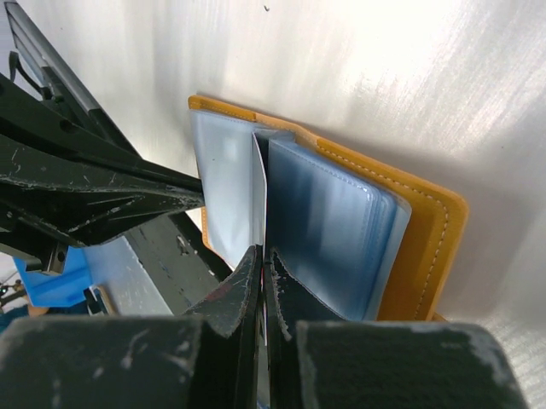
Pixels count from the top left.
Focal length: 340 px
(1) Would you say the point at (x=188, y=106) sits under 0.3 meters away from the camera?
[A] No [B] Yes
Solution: [B] Yes
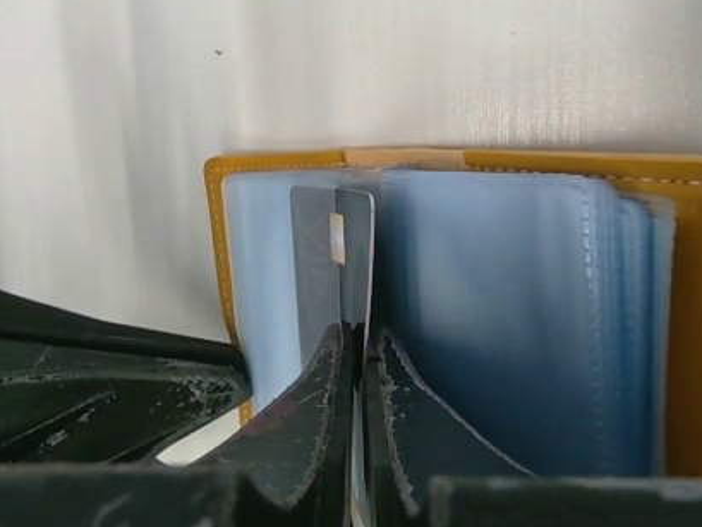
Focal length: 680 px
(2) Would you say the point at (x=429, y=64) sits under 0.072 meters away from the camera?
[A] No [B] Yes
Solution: [A] No
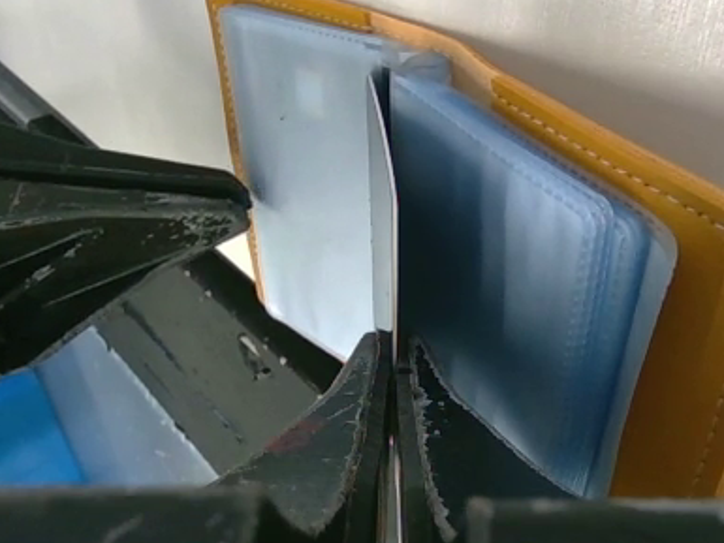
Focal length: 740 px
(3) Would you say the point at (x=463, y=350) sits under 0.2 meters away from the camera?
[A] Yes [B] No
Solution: [A] Yes
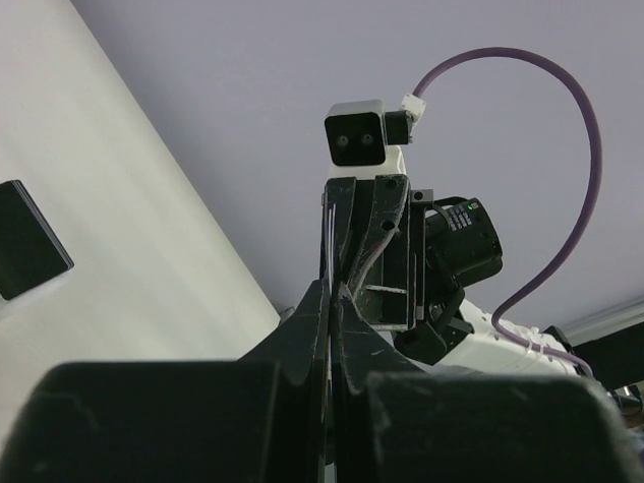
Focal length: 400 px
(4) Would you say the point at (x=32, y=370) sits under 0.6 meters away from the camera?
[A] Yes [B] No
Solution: [A] Yes
